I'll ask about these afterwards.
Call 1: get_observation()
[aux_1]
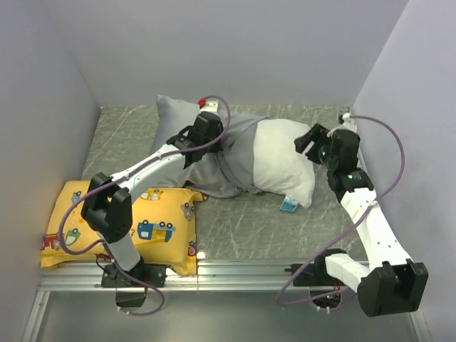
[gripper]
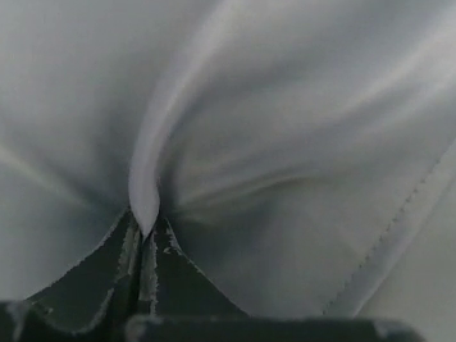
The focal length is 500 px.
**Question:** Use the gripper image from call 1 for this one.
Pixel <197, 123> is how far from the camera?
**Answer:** about 13.7 cm

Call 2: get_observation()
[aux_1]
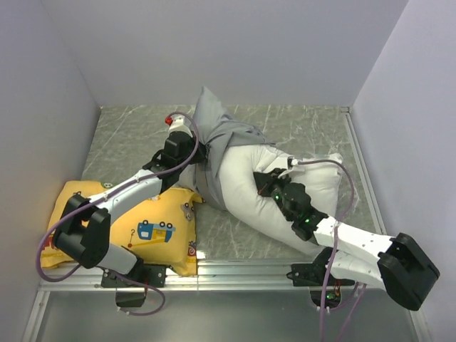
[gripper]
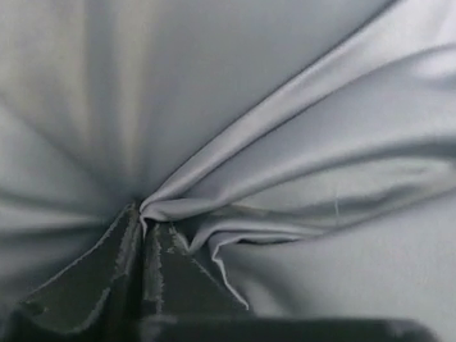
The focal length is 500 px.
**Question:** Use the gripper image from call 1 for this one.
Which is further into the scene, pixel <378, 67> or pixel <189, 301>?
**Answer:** pixel <378, 67>

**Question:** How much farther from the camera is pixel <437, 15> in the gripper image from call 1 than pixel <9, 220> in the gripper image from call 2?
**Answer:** 2.3 cm

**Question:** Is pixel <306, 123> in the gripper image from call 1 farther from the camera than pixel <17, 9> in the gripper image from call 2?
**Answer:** yes

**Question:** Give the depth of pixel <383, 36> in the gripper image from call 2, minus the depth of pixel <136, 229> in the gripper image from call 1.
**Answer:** 3.1 cm

